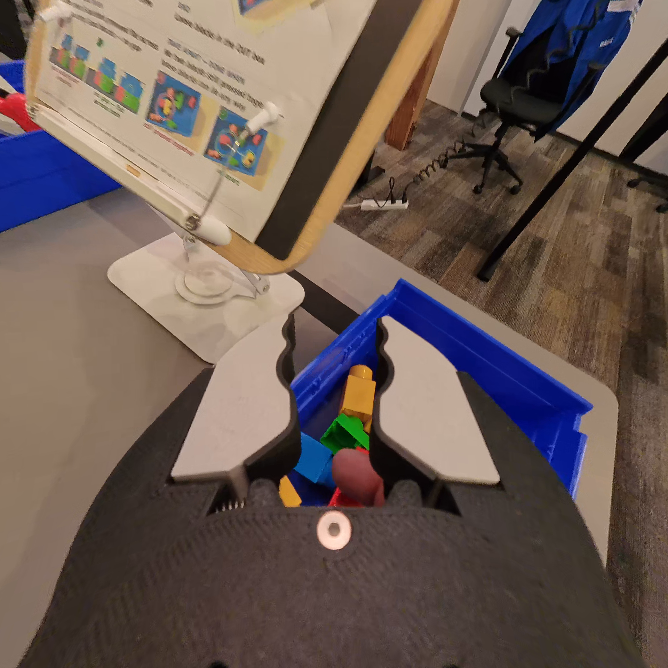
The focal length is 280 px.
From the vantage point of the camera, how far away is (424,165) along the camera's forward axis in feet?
7.678

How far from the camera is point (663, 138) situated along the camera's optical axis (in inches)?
107.38

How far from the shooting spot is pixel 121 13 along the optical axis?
0.217 m

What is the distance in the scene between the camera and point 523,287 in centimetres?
168.8

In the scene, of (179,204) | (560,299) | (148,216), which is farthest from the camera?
(560,299)

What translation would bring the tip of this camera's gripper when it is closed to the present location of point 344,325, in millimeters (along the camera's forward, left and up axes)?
(240, -14, 4)

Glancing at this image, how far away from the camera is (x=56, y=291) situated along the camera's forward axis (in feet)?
1.136

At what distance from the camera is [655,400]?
1.375 meters

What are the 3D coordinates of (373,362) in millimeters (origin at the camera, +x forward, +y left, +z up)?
(360, -50, -36)

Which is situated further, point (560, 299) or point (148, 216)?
point (560, 299)

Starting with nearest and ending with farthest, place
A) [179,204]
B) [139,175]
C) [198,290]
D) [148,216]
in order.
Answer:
[179,204], [139,175], [198,290], [148,216]

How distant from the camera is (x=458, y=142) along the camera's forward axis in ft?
8.877

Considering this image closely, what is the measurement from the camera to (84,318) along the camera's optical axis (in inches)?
13.11

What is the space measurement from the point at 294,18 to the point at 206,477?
26.0cm

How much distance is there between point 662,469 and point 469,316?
1513 millimetres

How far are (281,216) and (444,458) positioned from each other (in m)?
0.181

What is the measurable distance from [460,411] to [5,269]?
534 millimetres

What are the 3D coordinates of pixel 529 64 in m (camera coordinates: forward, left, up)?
(1.939, -1.352, 1.865)

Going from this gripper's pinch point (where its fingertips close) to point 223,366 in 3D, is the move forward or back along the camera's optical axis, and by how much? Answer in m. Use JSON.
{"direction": "back", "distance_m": 0.051}

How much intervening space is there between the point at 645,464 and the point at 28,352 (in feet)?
6.343

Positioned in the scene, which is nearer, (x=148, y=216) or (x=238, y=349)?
(x=238, y=349)

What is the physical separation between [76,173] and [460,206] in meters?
2.230

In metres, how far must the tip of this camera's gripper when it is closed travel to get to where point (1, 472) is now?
0.331

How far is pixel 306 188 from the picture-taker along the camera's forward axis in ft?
0.616

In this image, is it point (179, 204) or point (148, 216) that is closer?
point (179, 204)

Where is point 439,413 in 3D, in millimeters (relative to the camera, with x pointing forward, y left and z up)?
(78, -29, -22)

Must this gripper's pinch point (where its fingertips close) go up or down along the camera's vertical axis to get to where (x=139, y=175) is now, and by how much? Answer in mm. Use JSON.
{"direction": "up", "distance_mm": 120}
